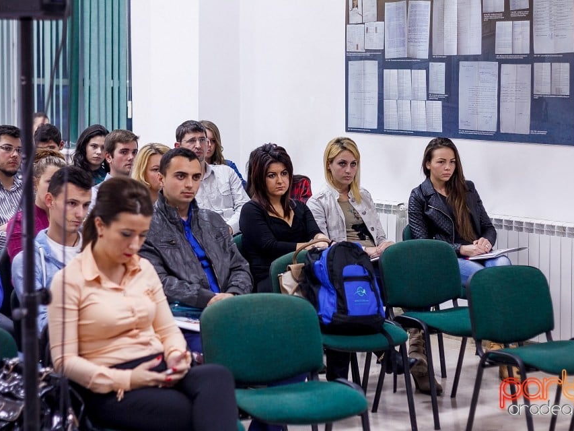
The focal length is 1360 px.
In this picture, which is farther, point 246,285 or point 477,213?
point 477,213

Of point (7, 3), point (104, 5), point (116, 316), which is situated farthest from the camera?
point (104, 5)

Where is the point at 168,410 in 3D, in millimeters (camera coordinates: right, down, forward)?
(-344, 566, 3946)

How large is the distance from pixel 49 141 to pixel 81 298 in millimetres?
4719

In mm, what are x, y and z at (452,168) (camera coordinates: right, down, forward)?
(934, -268, 7654)

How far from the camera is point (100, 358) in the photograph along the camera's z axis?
4033 millimetres

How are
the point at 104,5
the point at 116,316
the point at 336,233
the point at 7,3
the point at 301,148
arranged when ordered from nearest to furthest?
the point at 7,3, the point at 116,316, the point at 336,233, the point at 301,148, the point at 104,5

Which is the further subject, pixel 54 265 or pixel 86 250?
pixel 54 265

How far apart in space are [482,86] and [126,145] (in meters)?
2.14

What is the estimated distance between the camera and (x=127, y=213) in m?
4.07

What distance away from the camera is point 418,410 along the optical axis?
619cm

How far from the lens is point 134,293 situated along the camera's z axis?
165 inches

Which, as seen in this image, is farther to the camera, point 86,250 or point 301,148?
point 301,148

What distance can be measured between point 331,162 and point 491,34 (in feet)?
4.16

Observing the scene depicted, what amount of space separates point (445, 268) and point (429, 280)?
0.41 feet

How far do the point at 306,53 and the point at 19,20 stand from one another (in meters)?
6.87

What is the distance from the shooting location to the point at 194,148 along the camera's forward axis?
27.2 ft

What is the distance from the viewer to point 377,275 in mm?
6844

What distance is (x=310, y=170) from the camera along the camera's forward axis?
993 cm

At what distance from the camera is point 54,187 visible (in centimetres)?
518

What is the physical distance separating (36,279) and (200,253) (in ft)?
2.90

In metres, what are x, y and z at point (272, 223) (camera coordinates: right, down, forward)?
(-0.07, 0.04, 6.86)

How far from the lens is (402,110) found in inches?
349
